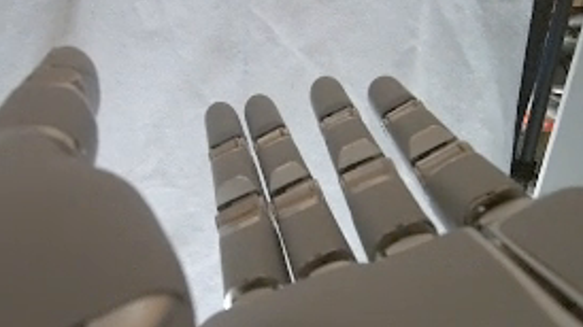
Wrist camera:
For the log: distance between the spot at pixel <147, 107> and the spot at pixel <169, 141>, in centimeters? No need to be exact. Roughly 4cm.
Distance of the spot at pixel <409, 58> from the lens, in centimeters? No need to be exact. Roughly 57cm.
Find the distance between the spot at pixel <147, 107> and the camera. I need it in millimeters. Roughly 513mm.
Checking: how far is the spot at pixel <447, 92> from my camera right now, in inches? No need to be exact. Roughly 23in.
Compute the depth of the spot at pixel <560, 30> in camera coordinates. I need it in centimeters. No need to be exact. Roughly 62cm.
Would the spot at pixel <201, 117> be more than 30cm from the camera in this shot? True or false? True.
